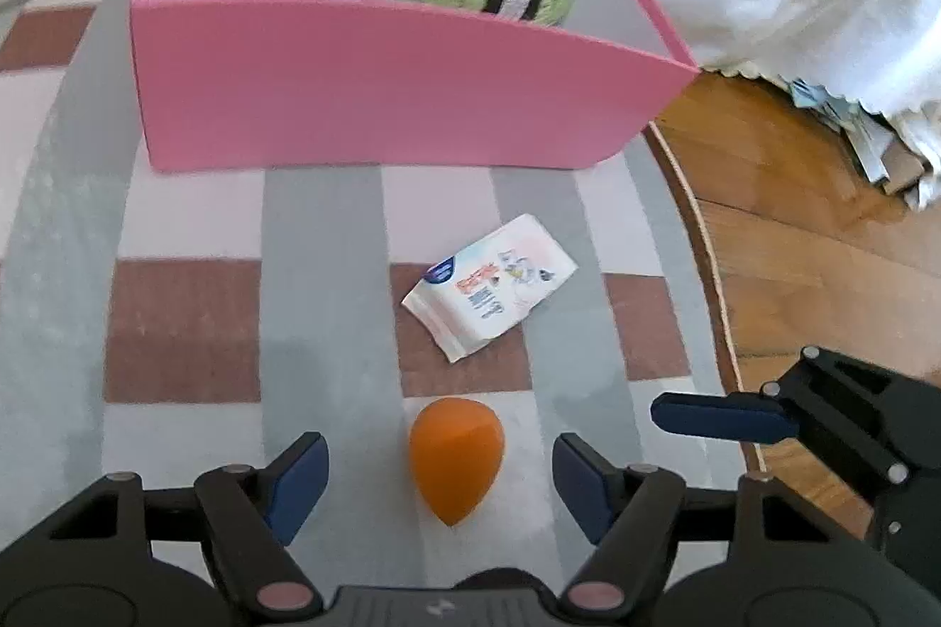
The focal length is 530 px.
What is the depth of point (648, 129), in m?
0.385
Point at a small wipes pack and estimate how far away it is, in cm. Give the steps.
Pixel: (468, 299)
Opposite edges: (461, 250), (519, 321)
Apparent size = √((519 - 461)² + (321 - 250)²) = 92 px
Physical size ≈ 4.3 cm
Distance = focal length · physical size / apparent size = 530 · 4.3 / 92 = 24.8 cm
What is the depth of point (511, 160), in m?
0.302
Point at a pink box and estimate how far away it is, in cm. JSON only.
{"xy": [240, 78], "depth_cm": 18.9}
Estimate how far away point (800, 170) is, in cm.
49.4
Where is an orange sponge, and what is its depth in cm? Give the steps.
Pixel: (457, 443)
Opposite edges: (422, 494), (486, 406)
Apparent size = √((486 - 422)² + (494 - 406)²) = 109 px
Physical size ≈ 4.4 cm
Distance = focal length · physical size / apparent size = 530 · 4.4 / 109 = 21.4 cm
